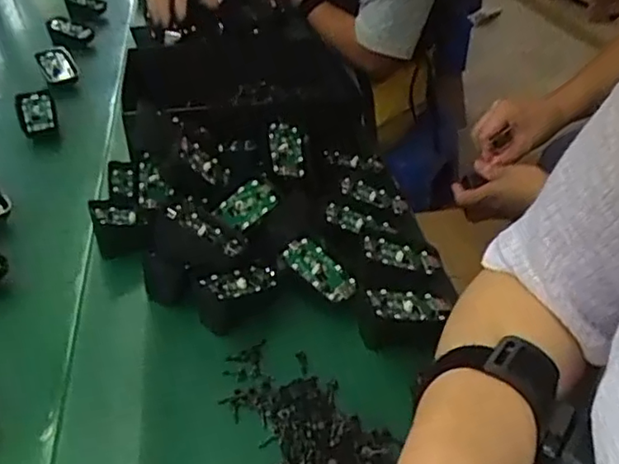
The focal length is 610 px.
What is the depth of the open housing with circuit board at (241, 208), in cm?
52.3
